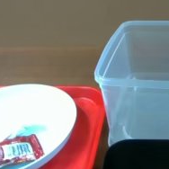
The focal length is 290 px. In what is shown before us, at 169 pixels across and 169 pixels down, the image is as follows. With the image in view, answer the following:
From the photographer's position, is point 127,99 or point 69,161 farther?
point 69,161

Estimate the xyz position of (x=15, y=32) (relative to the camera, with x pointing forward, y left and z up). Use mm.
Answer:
(678, 150, 117)

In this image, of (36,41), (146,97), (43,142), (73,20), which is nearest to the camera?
(146,97)

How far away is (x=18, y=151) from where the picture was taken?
0.36m

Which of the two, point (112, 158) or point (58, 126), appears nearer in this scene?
point (112, 158)

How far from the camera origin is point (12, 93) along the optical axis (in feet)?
1.56

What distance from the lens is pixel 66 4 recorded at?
2.012ft

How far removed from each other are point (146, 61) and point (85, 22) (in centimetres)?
21.3

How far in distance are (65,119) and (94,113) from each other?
47 millimetres

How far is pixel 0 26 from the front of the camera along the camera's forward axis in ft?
2.22

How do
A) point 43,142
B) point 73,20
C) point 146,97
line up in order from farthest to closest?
point 73,20 → point 43,142 → point 146,97

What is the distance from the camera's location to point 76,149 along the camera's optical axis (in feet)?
1.23

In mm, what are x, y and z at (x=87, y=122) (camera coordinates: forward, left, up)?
(415, -6, -52)

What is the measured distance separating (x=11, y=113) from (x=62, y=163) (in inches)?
5.11

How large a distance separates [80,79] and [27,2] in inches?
8.98

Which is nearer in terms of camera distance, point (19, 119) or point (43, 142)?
point (43, 142)

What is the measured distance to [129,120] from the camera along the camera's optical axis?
1.070 feet

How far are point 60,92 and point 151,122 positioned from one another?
17.0cm

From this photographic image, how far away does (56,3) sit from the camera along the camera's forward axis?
61.7cm

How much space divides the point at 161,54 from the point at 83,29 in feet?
0.77

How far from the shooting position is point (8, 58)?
63.6cm

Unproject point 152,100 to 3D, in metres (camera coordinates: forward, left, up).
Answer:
(0.297, -0.070, -0.016)

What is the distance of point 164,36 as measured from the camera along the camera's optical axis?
43.1 cm
